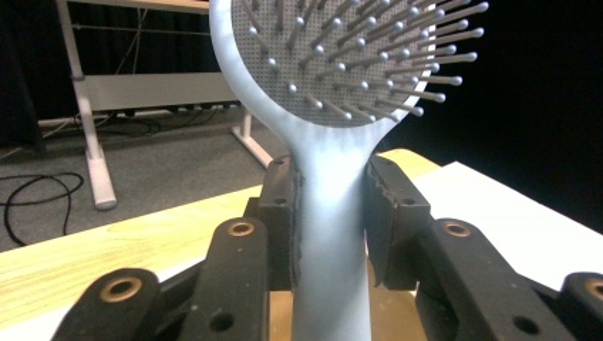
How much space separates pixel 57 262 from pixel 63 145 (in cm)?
157.6

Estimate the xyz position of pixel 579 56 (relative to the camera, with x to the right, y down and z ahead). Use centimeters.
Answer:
(61.7, -25.2, 67.6)

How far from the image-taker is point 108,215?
116.0 cm

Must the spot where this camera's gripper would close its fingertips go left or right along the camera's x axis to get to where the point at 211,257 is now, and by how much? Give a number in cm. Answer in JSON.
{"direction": "left", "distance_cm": 2.8}

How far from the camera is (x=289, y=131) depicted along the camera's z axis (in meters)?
0.090

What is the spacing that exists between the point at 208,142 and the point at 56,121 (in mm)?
742

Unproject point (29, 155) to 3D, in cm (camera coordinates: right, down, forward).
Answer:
(-124.2, -6.6, 139.9)

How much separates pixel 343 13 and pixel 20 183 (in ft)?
5.336

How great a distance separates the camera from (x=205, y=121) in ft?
6.365

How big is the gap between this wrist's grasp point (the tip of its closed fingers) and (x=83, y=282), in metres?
0.243

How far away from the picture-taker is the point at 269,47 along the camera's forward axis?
3.27 inches

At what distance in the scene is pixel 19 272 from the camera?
247mm

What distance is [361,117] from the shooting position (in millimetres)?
88

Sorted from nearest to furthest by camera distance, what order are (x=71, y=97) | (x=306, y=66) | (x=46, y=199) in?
(x=306, y=66) < (x=46, y=199) < (x=71, y=97)

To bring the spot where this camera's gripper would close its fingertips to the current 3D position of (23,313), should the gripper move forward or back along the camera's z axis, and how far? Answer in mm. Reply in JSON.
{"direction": "forward", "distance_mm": 107}

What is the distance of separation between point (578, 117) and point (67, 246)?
940 mm

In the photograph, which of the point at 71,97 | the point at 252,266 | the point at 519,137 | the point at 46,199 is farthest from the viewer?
the point at 71,97

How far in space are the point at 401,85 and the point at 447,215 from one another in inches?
12.58

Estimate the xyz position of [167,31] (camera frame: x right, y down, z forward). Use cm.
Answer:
(-61.2, -63.7, 140.9)

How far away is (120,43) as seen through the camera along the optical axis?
1327 mm

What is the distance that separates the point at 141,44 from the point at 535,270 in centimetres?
159.8

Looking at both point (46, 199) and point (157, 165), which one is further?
point (157, 165)

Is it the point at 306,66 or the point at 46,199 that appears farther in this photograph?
the point at 46,199

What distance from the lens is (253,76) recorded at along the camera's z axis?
0.279 feet

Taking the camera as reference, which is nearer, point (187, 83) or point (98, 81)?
point (98, 81)

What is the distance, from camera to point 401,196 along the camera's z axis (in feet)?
0.253

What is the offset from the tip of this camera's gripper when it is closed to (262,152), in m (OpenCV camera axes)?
(-0.209, -0.098, 1.520)
